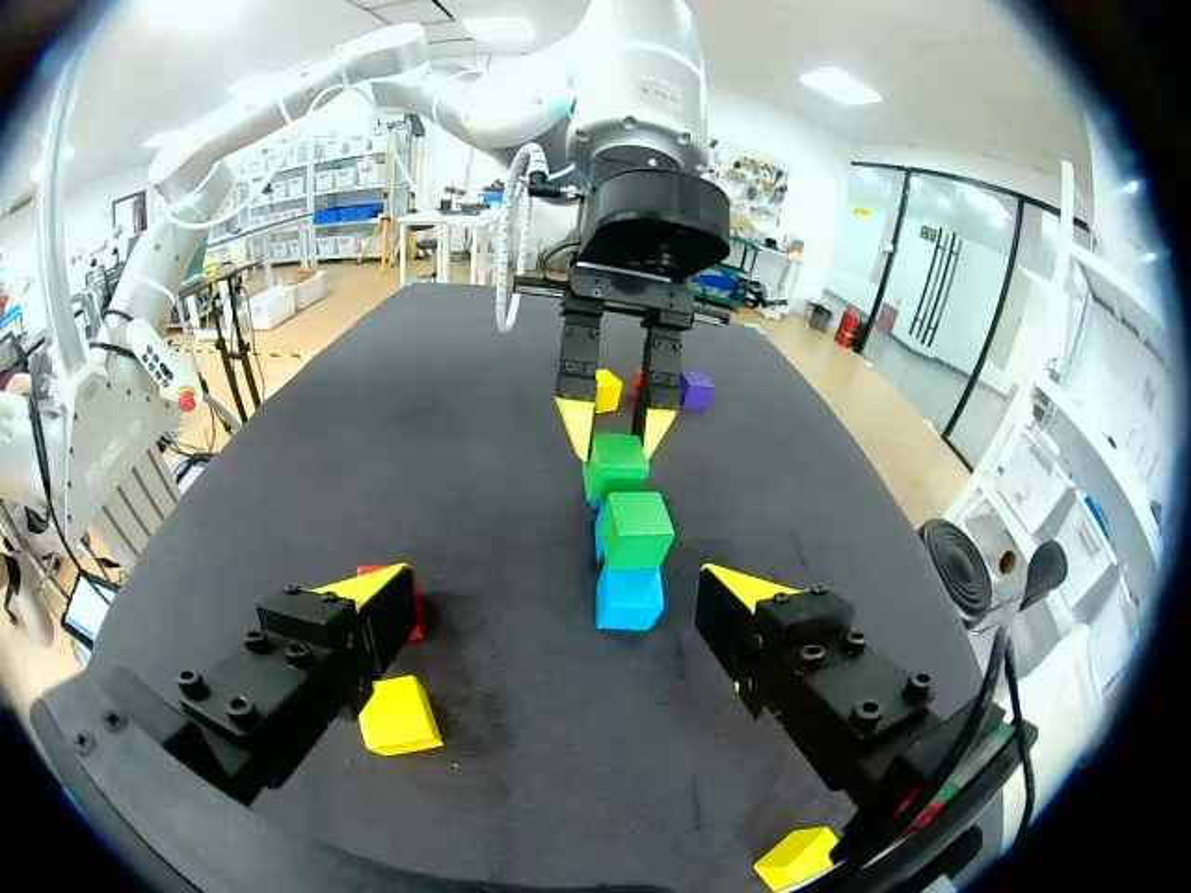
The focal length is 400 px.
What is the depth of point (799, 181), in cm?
327.0
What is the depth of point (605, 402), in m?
0.373
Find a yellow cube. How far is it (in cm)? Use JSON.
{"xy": [399, 724], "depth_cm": 11.3}
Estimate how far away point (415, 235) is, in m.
3.566
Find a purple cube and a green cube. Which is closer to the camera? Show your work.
Purple cube: at (696, 382), depth ≈ 39.4 cm
Green cube: at (639, 531), depth ≈ 18.3 cm
Comparison: 18.3 < 39.4
Closer: green cube
